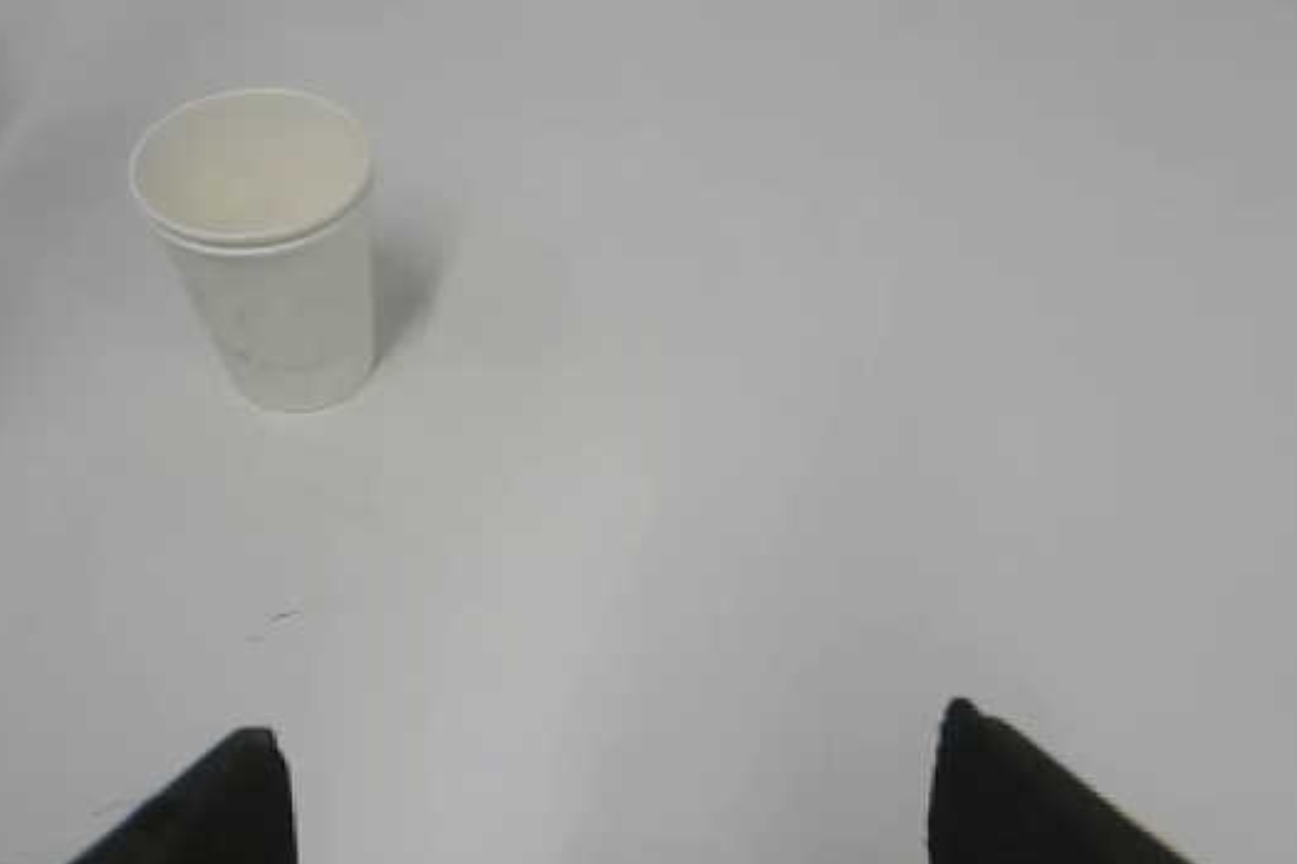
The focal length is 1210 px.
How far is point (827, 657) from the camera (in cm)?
37.7
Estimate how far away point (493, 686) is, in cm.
36.4
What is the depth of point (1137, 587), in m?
0.40
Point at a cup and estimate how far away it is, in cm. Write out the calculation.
Position in the image: (251, 179)
Edge pixels: (252, 90), (252, 399)
Span in pixels = 399 - 90 = 309 px
Actual span ≈ 9.8 cm
Distance = focal length · actual span / span in pixels = 1210 · 9.8 / 309 = 38.4 cm
